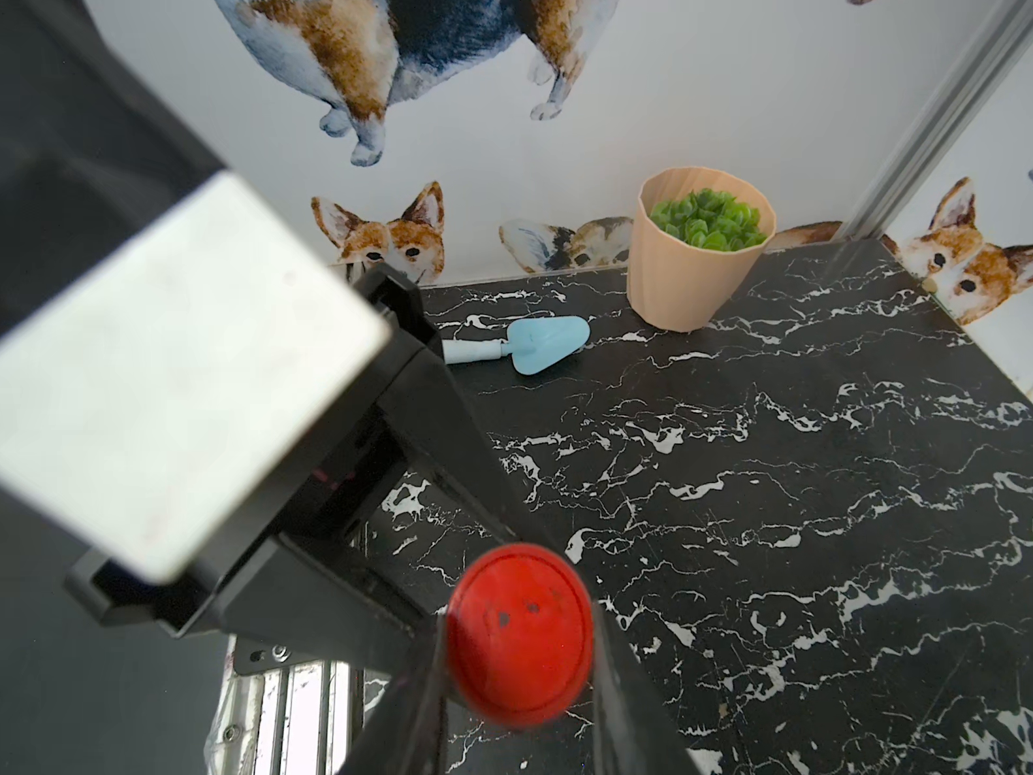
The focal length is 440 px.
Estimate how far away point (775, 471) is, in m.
0.41
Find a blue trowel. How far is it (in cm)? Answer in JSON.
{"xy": [540, 343], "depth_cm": 47.0}
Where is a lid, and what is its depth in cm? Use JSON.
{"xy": [520, 636], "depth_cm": 8.7}
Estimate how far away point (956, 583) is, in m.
0.36
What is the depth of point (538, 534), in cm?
11.6
